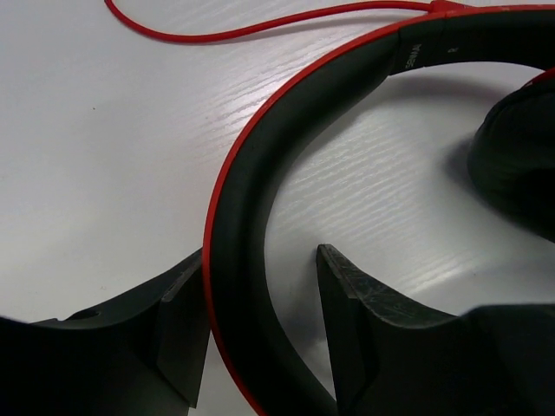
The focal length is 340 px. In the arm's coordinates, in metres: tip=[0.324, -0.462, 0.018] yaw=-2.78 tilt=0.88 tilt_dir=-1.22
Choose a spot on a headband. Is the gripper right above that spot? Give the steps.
Headband: pixel (260, 260)
Where the gripper would land: (266, 249)
Offset right in the image ≈ -0.002 m
Offset up in the image ≈ -0.002 m
Image right, in the arm's axes = (cos(yaw), sin(yaw)) = (cos(-2.78), sin(-2.78)) = (-0.935, -0.354)
Image up, in the arm's axes = (-sin(yaw), cos(yaw)) = (0.354, -0.935)
Move = offset right × image right + offset up × image up = -0.002 × (-0.935, -0.354) + (-0.002) × (0.354, -0.935) = (0.001, 0.003) m
New position = tip + move = (0.324, -0.462) + (0.001, 0.003) = (0.325, -0.459) m
Length of the move = √(0.001² + 0.003²) = 0.003 m
Lined up (within 0.02 m)? 0.003 < 0.02, so yes
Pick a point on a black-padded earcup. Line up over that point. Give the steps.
Black-padded earcup: pixel (520, 165)
Where the gripper would land: (266, 249)
Offset right in the image ≈ 0.082 m
Offset up in the image ≈ 0.031 m
Image right, in the arm's axes = (cos(yaw), sin(yaw)) = (cos(-2.78), sin(-2.78)) = (-0.935, -0.354)
Image up, in the arm's axes = (-sin(yaw), cos(yaw)) = (0.354, -0.935)
Move = offset right × image right + offset up × image up = 0.082 × (-0.935, -0.354) + 0.031 × (0.354, -0.935) = (-0.066, -0.058) m
New position = tip + move = (0.324, -0.462) + (-0.066, -0.058) = (0.258, -0.520) m
Length of the move = √((-0.066)² + (-0.058)²) = 0.088 m
Lined up already (within 0.02 m)? 0.088 ≥ 0.02, so no
